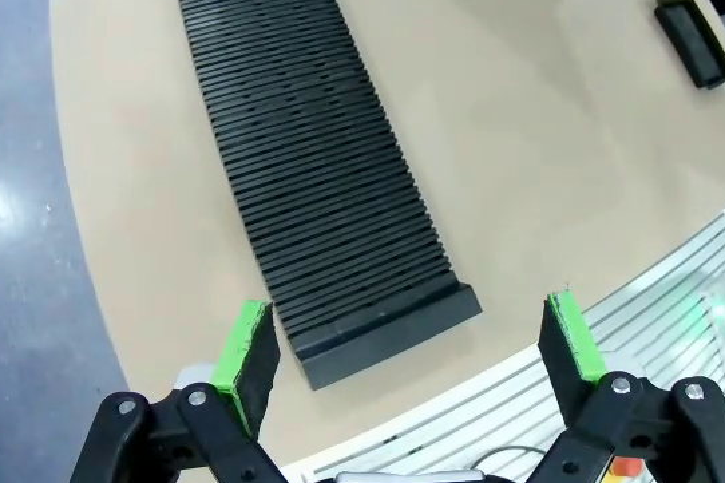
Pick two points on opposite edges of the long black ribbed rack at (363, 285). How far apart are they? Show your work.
Physical size ≈ 17.4 cm
Edge pixels: (230, 180), (383, 112)
Apparent size = sqrt((383 - 230)^2 + (180 - 112)^2) = 167 px
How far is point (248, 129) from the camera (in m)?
0.462
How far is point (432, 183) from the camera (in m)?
0.534
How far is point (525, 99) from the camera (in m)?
0.616
